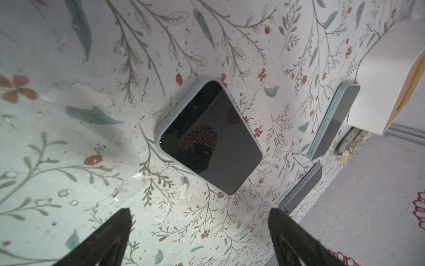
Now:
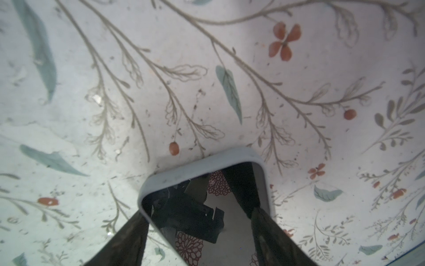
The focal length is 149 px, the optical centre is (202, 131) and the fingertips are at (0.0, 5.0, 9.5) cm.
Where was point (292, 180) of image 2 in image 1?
[251, 85]
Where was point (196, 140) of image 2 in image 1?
[191, 68]
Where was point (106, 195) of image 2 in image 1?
[139, 137]
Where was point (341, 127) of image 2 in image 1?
[266, 40]
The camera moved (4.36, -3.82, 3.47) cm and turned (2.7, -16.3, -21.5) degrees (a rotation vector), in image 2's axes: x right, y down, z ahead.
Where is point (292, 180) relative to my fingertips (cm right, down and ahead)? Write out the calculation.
In image 1: (251, 85)
Lens distortion: small, but non-square pixels can throw off triangulation
Depth by eye: about 9.8 cm
Right of the camera: about 6.0 cm
Down from the camera: about 3.0 cm
From the fingertips = (right, down, depth) - fingertips = (6.0, 3.0, 9.8) - (0.0, 5.0, 9.5) = (6.0, -2.0, 0.3) cm
Between the fingers? no
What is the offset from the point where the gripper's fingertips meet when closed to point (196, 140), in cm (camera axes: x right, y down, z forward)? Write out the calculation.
In image 1: (191, 68)
Lens distortion: small
Corrected for the turn = (191, 68) rotated by (-2.7, 16.3, 21.5) degrees = (256, 82)
Parallax in x = 256 - 196 = 60 px
Pixels from centre = 256 - 202 = 54 px
Depth = (focal length * move right - pixels from centre * move ahead) / parallax = (149 * 4.36 - 54 * 3.47) / 60 = (649.64 - 187.38) / 60 = 462.26 / 60 = 7.7 cm
Right of the camera = (x - centre x) * depth / focal length = (196 - 202) * 7.7 / 149 = -0.3 cm
Down from the camera = (y - centre y) * depth / focal length = (140 - 131) * 7.7 / 149 = 0.5 cm
From the fingertips = (right, down, depth) - fingertips = (-0.3, 0.5, 7.7) - (0.0, 5.0, 9.5) = (-0.3, -4.5, -1.8) cm
Between the fingers? no
